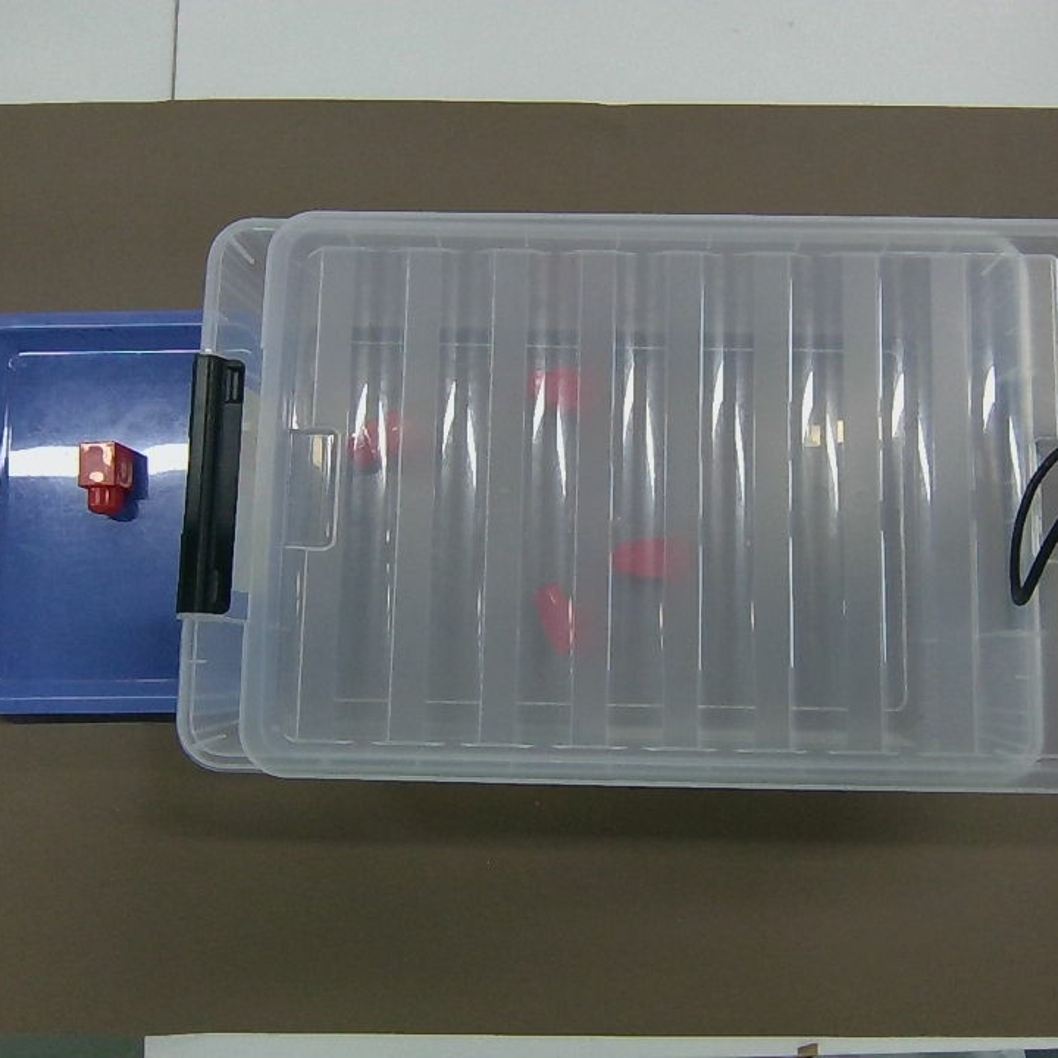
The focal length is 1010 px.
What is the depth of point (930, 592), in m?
0.67
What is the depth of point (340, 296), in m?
0.70
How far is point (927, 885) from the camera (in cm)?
82.1
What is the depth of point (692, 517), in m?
0.68
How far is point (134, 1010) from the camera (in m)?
0.81
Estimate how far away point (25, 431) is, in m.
0.86
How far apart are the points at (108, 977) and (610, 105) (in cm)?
84.8
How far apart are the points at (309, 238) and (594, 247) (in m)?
0.20
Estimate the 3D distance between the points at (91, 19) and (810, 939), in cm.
102.2
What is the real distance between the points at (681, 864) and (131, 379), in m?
0.62
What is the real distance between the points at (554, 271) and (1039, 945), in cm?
65.9
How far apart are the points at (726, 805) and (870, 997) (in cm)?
18.9
